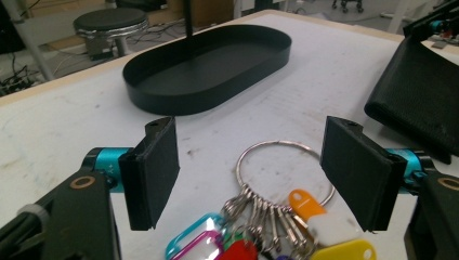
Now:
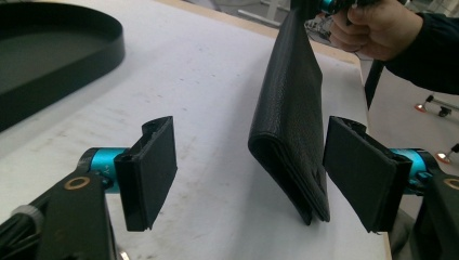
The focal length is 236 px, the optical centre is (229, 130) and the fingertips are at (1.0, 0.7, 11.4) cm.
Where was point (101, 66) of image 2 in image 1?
[276, 65]
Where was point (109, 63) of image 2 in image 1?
[281, 62]
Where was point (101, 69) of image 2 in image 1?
[279, 66]
